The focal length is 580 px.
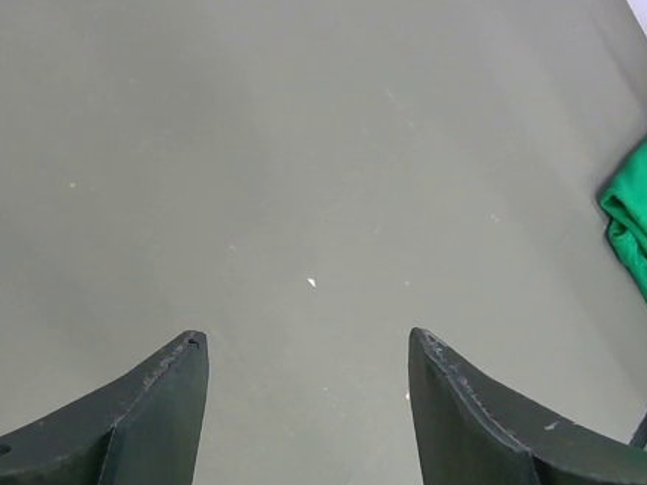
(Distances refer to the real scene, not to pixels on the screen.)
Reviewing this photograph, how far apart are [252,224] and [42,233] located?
124 mm

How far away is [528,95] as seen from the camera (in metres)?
0.53

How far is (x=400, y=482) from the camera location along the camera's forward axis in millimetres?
384

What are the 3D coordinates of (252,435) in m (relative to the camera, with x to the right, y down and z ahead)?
(-0.043, 0.116, 0.339)

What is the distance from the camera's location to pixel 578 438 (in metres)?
0.08

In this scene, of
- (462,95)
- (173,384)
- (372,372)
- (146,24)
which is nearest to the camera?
(173,384)

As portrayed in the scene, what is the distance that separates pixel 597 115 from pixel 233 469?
19.02 inches

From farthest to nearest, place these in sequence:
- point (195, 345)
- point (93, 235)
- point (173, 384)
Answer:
1. point (93, 235)
2. point (195, 345)
3. point (173, 384)

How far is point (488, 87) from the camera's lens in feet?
1.66

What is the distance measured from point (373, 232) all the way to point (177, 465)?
0.31 m

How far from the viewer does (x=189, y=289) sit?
0.34 m

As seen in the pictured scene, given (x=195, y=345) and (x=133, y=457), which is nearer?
(x=133, y=457)

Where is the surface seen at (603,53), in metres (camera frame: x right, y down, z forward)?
(0.286, -0.192, 0.605)

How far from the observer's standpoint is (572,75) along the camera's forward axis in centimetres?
57.1

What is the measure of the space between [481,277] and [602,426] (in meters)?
0.18

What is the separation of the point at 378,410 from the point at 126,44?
0.930 ft

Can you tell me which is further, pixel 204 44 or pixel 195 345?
pixel 204 44

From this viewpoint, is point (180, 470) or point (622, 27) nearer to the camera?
point (180, 470)

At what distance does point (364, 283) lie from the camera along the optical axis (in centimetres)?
40.2

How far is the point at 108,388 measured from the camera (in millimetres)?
101

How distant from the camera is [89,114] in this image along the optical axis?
32.9 cm

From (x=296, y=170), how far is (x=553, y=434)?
0.32 m

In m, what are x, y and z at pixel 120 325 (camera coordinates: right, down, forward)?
(-0.113, 0.046, 0.314)
